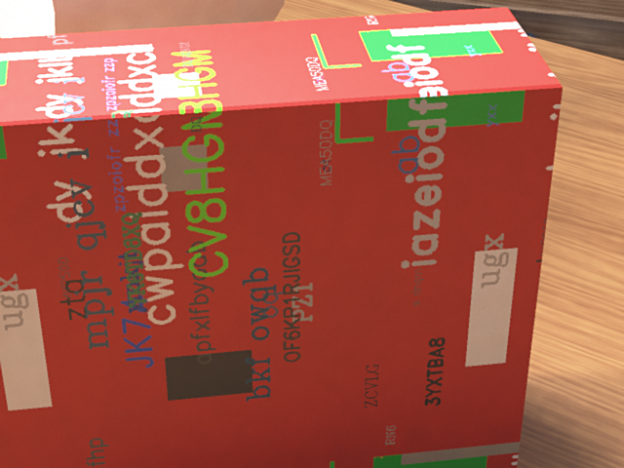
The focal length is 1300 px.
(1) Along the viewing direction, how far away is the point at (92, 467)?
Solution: 42.7 centimeters
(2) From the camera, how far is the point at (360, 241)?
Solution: 39.5 centimeters
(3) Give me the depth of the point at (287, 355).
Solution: 41.4 centimeters
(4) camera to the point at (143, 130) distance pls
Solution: 36.3 centimeters
